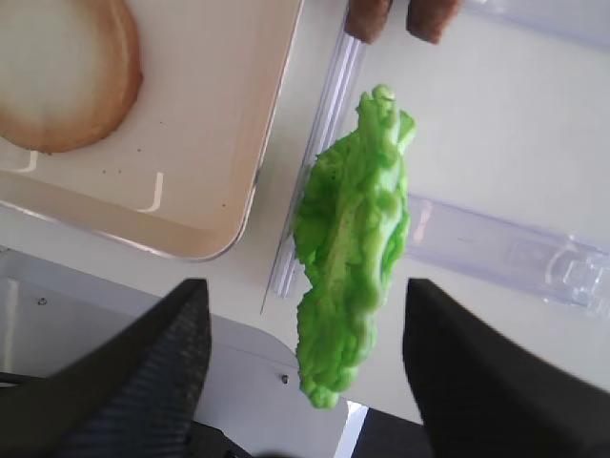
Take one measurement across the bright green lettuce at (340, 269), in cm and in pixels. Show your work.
Real span ≈ 11.0 cm
Endpoints: (308, 398), (386, 86)
Span in the image = √((386 - 308)² + (398 - 86)²) = 322 px
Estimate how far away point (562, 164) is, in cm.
23.6
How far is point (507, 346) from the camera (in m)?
0.086
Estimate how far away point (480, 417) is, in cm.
7.6
